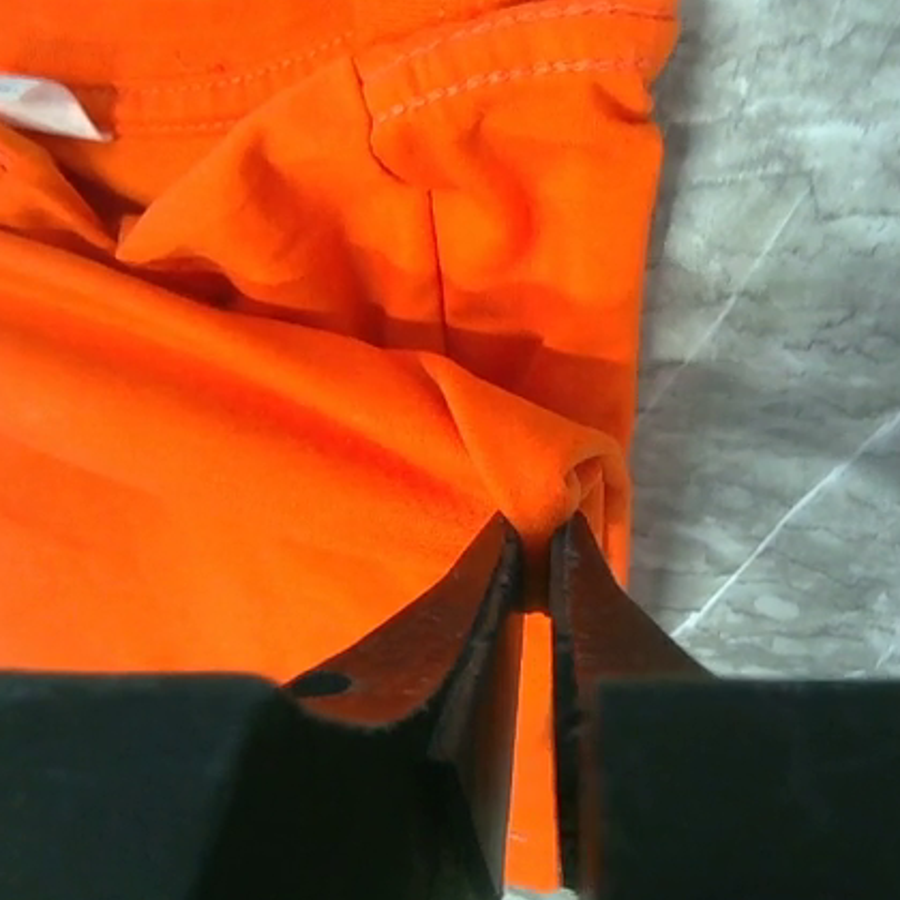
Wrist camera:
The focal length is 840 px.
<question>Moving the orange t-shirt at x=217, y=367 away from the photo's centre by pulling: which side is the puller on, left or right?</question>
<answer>left</answer>
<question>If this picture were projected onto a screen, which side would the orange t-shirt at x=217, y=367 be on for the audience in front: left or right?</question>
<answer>left</answer>
